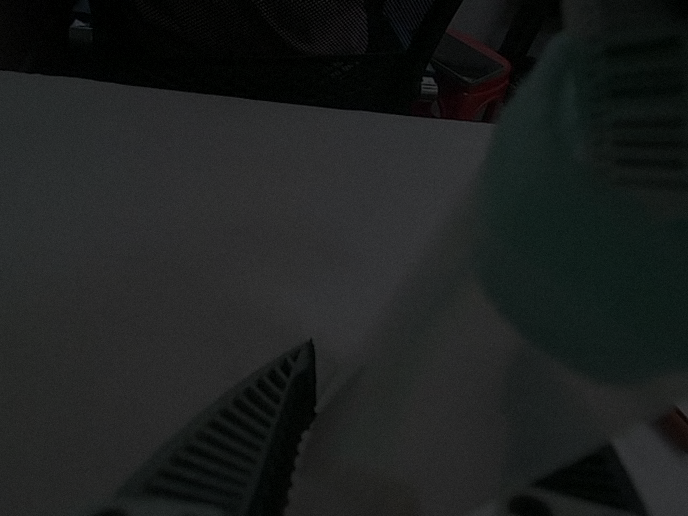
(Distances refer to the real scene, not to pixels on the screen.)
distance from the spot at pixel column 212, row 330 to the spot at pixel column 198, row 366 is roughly 2.1 cm
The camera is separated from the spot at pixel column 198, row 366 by 23.3 cm.
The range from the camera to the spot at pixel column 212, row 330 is 24.7 cm.
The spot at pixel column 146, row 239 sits 27.8 cm from the camera.
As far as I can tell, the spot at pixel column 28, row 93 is 34.5 cm from the camera.
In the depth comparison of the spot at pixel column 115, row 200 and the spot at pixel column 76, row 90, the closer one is the spot at pixel column 115, row 200.
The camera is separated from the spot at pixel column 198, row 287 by 26.3 cm.
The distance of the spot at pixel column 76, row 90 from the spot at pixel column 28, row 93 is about 3.1 cm.
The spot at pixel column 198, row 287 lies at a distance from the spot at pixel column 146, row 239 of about 4.5 cm.
